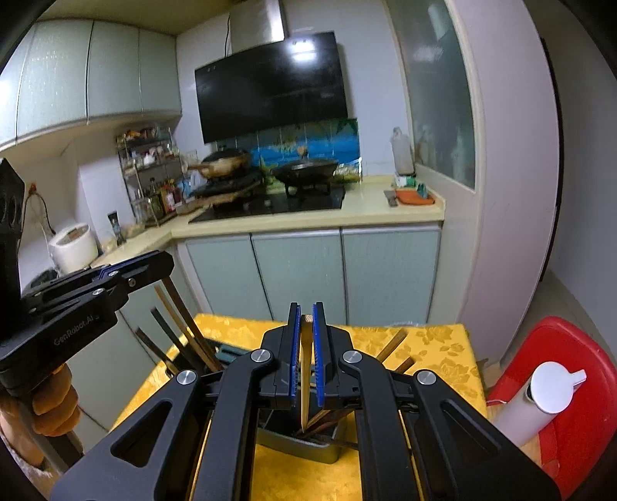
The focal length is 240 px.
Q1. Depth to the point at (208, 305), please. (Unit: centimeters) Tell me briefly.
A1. 120.7 centimetres, roughly.

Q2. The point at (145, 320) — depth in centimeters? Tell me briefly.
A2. About 83.2 centimetres.

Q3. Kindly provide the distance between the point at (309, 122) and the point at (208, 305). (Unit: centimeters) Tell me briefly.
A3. Somewhere around 116.2 centimetres.

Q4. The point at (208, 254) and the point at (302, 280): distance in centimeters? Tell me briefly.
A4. About 45.0 centimetres, straight-line.

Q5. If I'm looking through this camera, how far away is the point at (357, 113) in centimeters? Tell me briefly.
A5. 112.3 centimetres.

